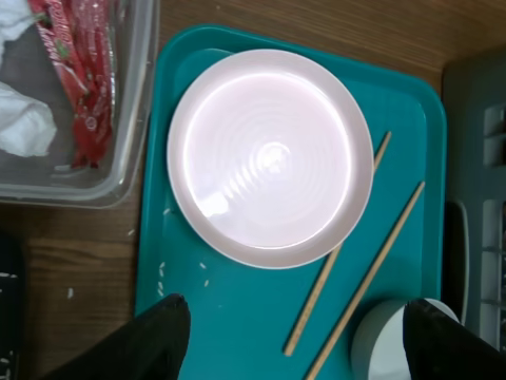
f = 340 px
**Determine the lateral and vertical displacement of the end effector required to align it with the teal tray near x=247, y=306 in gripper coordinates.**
It's 44 mm left and 148 mm down.

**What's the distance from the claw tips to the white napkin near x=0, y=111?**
Estimated at 208 mm.

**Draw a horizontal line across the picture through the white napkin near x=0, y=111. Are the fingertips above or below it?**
In the picture, the fingertips are below the white napkin near x=0, y=111.

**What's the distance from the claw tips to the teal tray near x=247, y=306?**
Estimated at 215 mm.

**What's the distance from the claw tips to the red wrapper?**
Estimated at 243 mm.

